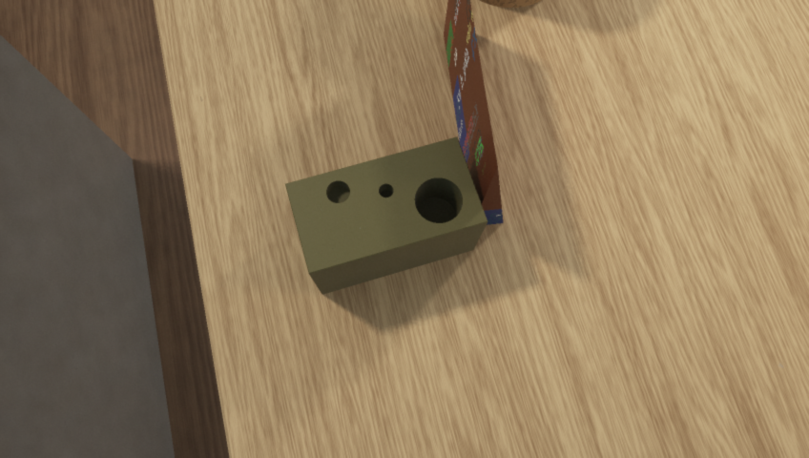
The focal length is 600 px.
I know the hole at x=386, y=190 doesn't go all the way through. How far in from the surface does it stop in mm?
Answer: 11 mm.
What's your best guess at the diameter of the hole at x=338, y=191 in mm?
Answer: 14 mm.
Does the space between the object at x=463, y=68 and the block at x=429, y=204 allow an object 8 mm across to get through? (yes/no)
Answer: No.
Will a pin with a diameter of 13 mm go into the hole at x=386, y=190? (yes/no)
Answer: No.
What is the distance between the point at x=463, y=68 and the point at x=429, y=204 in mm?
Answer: 90 mm.
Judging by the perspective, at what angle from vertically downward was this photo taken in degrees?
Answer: 16°.
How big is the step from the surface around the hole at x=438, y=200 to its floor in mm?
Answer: 35 mm.
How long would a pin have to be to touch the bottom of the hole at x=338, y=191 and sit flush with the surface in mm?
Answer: 10 mm.
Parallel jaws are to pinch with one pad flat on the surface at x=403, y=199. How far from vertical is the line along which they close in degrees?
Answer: 0°.
